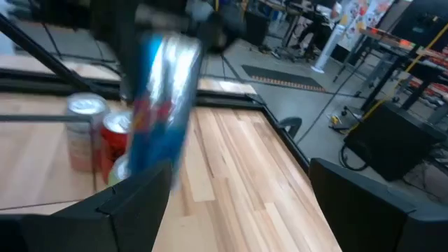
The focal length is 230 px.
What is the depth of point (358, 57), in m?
4.38
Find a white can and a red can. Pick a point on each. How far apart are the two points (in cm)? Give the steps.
White can: at (86, 104), depth ≈ 34.4 cm
Red can: at (117, 120), depth ≈ 33.3 cm
Gap in the image plane ≈ 5.8 cm
Depth gap = 34.4 − 33.3 = 1.1 cm
Straight-line distance = √(gap in the image plane² + depth gap²) = √(5.8² + 1.1²) = 5.9 cm
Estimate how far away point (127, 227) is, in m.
0.07
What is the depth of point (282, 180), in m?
0.51
